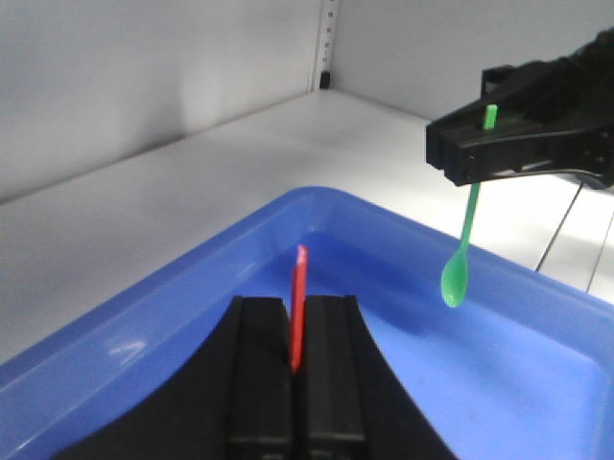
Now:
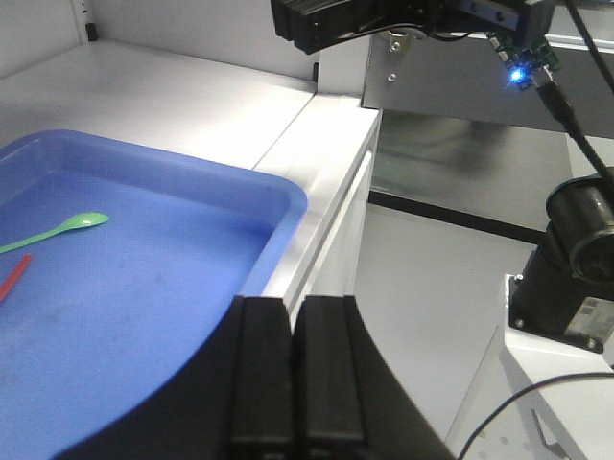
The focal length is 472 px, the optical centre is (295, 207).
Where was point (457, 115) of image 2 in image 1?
out of view
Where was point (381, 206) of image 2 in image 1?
hidden
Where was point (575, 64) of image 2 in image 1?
out of view
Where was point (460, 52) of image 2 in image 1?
out of view
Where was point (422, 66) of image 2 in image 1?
out of view
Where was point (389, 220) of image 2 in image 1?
hidden
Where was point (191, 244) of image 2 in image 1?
[497, 371]
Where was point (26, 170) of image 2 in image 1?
[292, 225]
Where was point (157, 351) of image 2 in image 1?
out of view
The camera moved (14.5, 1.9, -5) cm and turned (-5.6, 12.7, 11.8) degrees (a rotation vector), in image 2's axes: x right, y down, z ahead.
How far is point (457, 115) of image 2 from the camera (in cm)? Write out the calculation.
In image 1: out of view, so can't triangulate
Depth by eye ≈ 55.9 cm
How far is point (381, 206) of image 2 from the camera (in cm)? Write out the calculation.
In image 1: hidden, so can't triangulate
Depth by eye ≈ 170.3 cm
